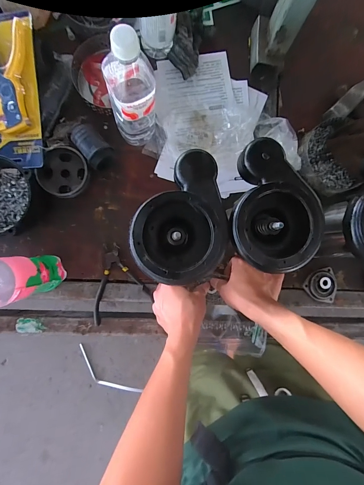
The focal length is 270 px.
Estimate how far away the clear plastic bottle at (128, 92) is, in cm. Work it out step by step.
Edge pixels: (115, 25), (147, 143)
Physical size ~ 18.1 cm
Apparent size = sqrt((147 - 115)**2 + (143 - 25)**2) = 122 px
Distance = focal length * physical size / apparent size = 270 * 18.1 / 122 = 40.1 cm
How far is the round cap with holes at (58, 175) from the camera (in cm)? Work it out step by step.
Edge pixels: (34, 172), (89, 172)
Physical size ~ 9.7 cm
Apparent size = 89 - 34 = 55 px
Distance = focal length * physical size / apparent size = 270 * 9.7 / 55 = 47.6 cm
